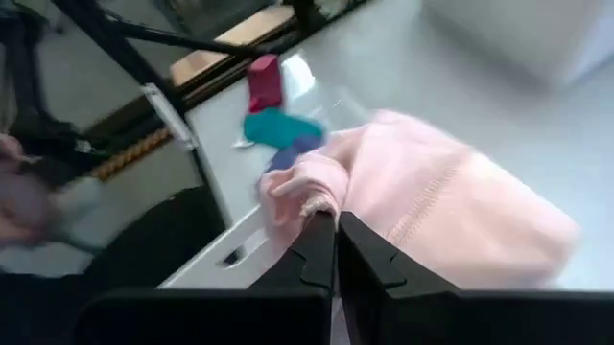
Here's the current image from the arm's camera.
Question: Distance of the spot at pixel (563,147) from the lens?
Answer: 18.4 inches

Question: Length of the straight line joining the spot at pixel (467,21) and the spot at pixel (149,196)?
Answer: 27.5 inches

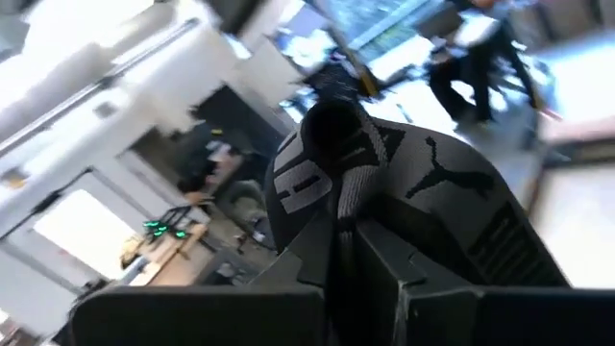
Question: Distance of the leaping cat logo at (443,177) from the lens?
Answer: 4.5 inches

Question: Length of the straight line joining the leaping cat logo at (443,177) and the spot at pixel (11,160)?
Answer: 181.8 inches

